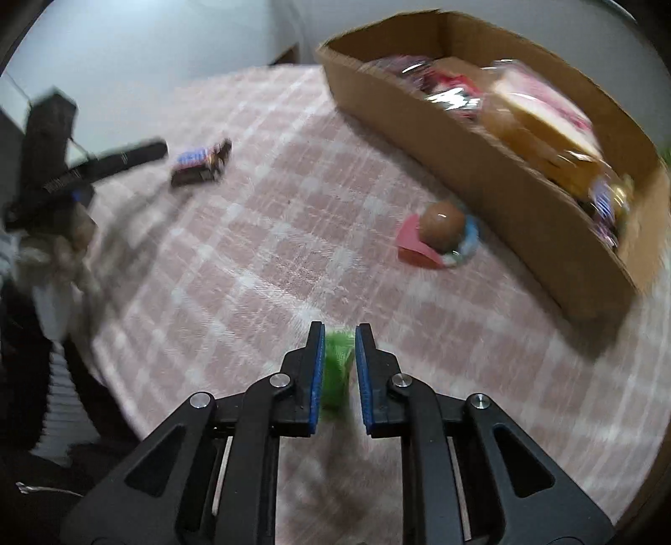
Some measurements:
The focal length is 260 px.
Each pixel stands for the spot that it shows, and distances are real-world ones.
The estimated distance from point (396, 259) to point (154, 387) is 0.202m.
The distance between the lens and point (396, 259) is 0.144m.
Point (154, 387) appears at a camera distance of 0.148m.
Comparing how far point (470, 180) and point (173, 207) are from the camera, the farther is point (173, 207).
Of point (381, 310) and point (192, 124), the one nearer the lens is point (381, 310).
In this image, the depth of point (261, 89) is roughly 0.244m.
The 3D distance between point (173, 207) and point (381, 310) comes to 0.208m.
